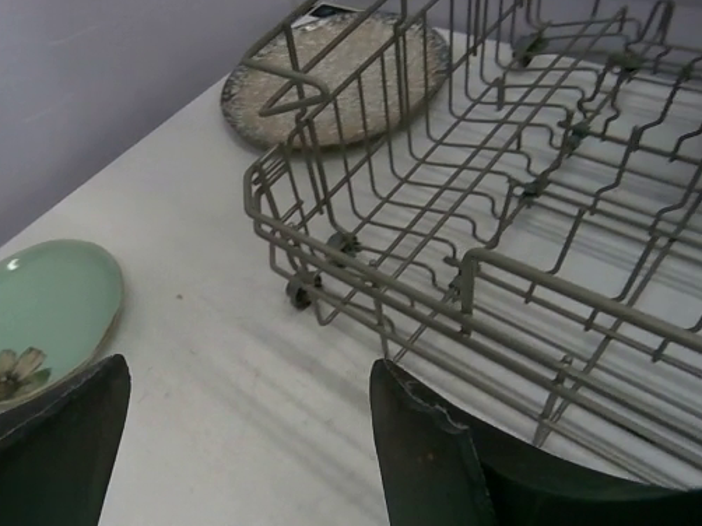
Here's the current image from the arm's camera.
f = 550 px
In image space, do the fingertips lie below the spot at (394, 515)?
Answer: no
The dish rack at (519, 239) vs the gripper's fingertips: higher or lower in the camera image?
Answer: higher
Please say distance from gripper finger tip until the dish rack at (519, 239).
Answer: 15.6 inches
